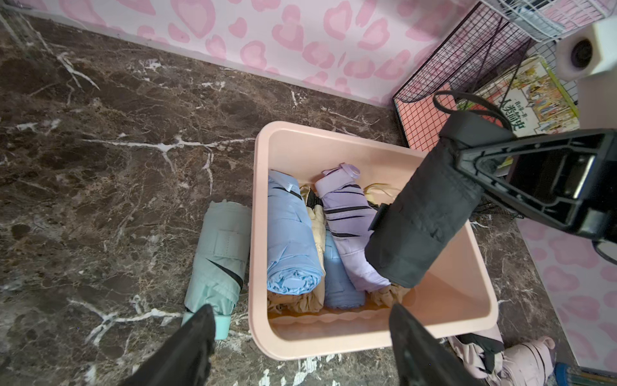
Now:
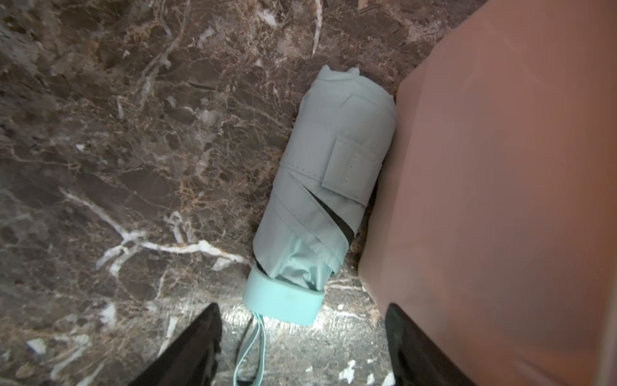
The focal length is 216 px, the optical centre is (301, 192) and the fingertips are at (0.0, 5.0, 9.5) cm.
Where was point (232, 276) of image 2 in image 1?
[174, 327]
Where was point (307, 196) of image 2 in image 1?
[209, 263]
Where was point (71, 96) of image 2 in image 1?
[78, 247]
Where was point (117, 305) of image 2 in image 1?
[96, 366]
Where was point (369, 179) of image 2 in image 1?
[240, 246]
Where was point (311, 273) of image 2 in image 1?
[219, 306]
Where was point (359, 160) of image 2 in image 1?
[232, 239]
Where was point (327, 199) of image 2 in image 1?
[219, 261]
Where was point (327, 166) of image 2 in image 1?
[215, 245]
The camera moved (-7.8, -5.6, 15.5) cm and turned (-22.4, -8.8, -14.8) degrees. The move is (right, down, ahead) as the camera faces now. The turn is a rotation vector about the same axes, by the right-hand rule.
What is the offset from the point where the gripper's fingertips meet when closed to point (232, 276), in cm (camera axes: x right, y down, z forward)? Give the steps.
In image 1: (174, 327)
Lens distortion: small, but non-square pixels can throw off triangulation
Depth by eye: about 15.7 cm
Right of the camera: about -5.0 cm
Down from the camera: about 5.7 cm
Offset = (right, down, depth) - fingertips = (-5.0, 5.7, 15.7) - (0.0, 5.0, 9.5) = (-5.0, 0.7, 6.2) cm
Between the fingers? no
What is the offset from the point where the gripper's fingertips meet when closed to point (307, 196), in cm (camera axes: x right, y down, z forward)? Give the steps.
In image 1: (209, 263)
Lens distortion: small
Corrected for the turn = (209, 263) rotated by (22.4, 8.8, 14.8) degrees = (245, 156)
Parallax in x = 245 - 307 = -62 px
Pixels from centre = 245 - 301 = -56 px
Depth = (focal length * move right - pixels from centre * move ahead) / parallax = (216 * (-7.8) - (-56) * 15.5) / (-62) = (-1684.8 - (-868)) / (-62) = -816.8 / (-62) = 13.2 cm
Right of the camera = (x - centre x) * depth / focal length = (307 - 301) * 13.2 / 216 = 0.4 cm
Down from the camera = (y - centre y) * depth / focal length = (196 - 192) * 13.2 / 216 = 0.2 cm
Offset = (right, down, depth) - fingertips = (0.4, 0.2, 13.2) - (0.0, 5.0, 9.5) = (0.4, -4.8, 3.7) cm
Between the fingers? no
